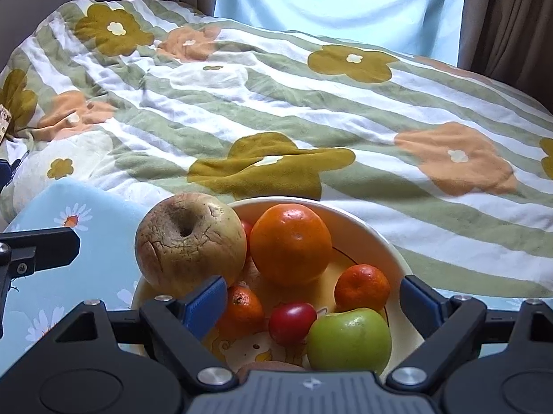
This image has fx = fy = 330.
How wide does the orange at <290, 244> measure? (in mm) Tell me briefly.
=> In reality, the orange at <290, 244> is 57 millimeters wide.
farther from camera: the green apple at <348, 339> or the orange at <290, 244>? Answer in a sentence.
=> Comparing the green apple at <348, 339> with the orange at <290, 244>, the object at greater depth is the orange.
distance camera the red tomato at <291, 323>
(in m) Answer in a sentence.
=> The red tomato at <291, 323> is at a depth of 0.201 meters.
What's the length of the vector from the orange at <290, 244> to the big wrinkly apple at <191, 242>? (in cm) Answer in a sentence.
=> The estimated distance from the big wrinkly apple at <191, 242> to the orange at <290, 244> is 6.8 centimeters.
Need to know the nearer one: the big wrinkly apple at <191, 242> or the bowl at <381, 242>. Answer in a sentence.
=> Of the big wrinkly apple at <191, 242> and the bowl at <381, 242>, the lower depth value goes to the big wrinkly apple.
